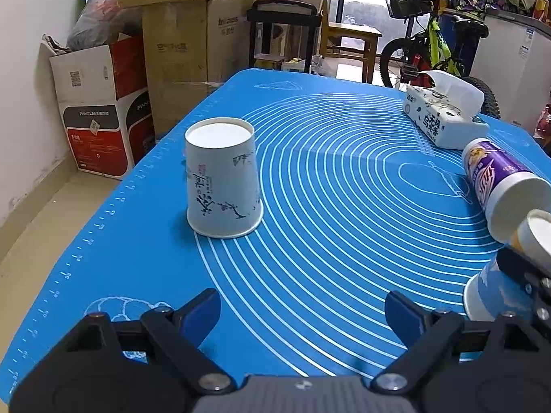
**If the gripper always grabs whichever remaining object is closest to the camera, would it grab the bicycle later than the white cup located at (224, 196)?**
yes

**In the camera's view, should the gripper head left or right to get from the bicycle to the white cup?**
left

**Sweeping a ruler's edge top-to-bottom across the picture, which object does it meet first, the white cup or the bicycle?**
the bicycle

**In a mirror-image copy of this picture, where would the bicycle be relative to the white cup: left or right?**
left

**If the image were mirrored left to right before planning, on which side, right or left, would the white tissue box located at (435, 114) appear?**
left

